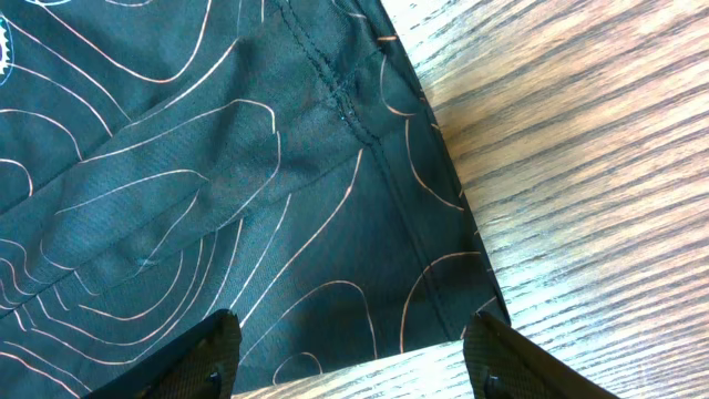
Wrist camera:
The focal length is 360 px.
| pre-approach gripper alignment for the fabric near (229, 181) (meters; positive means right and up) | -0.04, 0.02 |
| fingertip plane to the fabric near (229, 181) (meters) | 0.05 |
